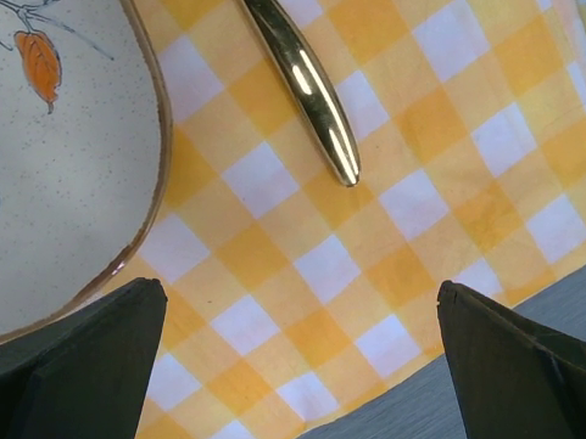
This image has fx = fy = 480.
Of pixel (70, 226) and pixel (369, 352), which one is farther from the camera? Answer in a sentence.
=> For pixel (369, 352) versus pixel (70, 226), the deeper object is pixel (369, 352).
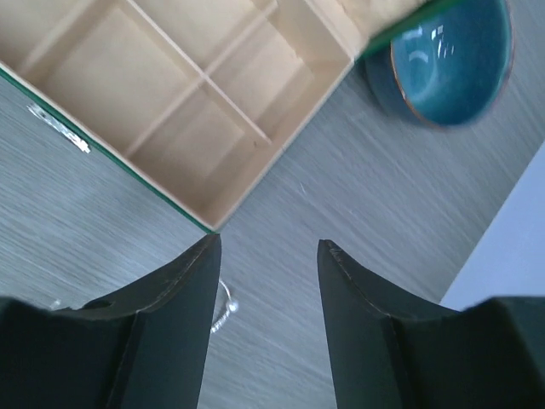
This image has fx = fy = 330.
Of pixel (477, 229) and pixel (134, 30), which one is farther from the camera? Answer in a sentence.
=> For pixel (134, 30) versus pixel (477, 229), the deeper object is pixel (477, 229).
